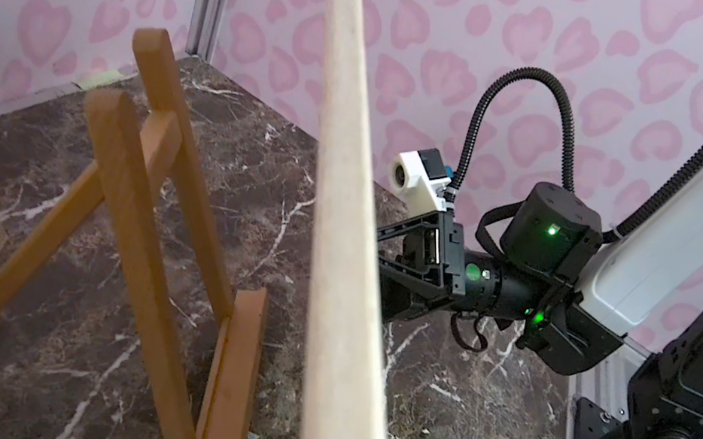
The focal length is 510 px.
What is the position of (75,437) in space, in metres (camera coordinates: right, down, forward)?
(-0.199, 0.147, 0.343)

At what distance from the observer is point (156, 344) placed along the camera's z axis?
259 millimetres

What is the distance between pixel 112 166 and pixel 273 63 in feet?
2.262

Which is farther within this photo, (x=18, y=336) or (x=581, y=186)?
(x=581, y=186)

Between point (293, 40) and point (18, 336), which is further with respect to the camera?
point (293, 40)

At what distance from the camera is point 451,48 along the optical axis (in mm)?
768

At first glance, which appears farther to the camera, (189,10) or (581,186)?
(189,10)

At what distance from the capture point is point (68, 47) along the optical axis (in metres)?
0.646

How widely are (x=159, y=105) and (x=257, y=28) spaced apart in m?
0.625

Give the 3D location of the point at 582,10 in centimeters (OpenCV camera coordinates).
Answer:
(29.4, -24.3, 69.8)

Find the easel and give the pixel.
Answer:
(175, 317)

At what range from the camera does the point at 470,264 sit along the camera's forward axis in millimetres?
461

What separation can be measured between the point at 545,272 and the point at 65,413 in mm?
410

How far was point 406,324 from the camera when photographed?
587 mm

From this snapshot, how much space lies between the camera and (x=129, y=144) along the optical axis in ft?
0.721

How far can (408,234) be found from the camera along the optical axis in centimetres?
43.0

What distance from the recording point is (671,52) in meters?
0.679

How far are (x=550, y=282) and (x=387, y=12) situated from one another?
47.8 centimetres
